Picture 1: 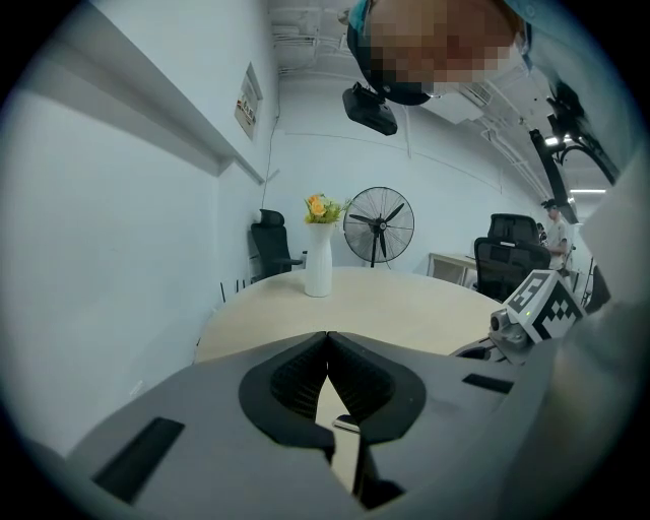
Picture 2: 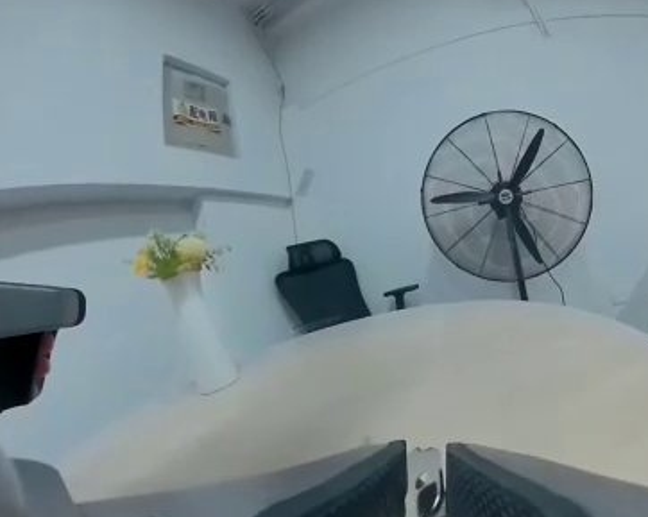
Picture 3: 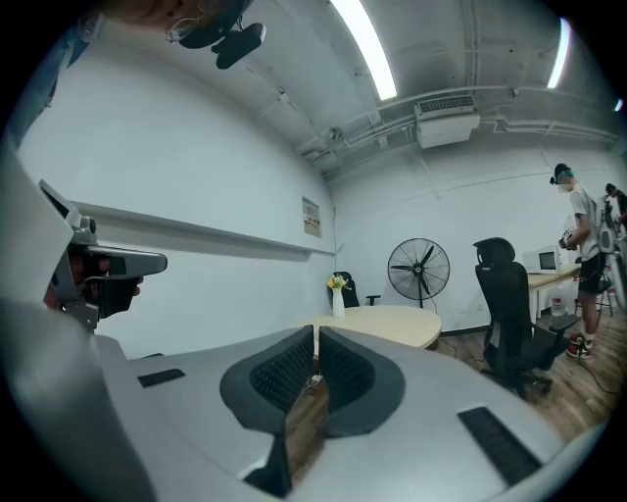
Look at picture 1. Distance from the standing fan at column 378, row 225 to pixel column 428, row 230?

114 centimetres

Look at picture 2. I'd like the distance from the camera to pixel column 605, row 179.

100 centimetres

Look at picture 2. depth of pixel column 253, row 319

153 centimetres

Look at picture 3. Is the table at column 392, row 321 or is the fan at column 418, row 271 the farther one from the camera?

The fan

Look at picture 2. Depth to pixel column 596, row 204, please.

104 centimetres

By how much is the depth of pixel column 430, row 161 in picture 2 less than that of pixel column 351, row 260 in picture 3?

139 centimetres

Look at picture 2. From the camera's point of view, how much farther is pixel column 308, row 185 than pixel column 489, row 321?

163 centimetres

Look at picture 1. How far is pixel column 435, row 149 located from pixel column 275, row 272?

297 centimetres

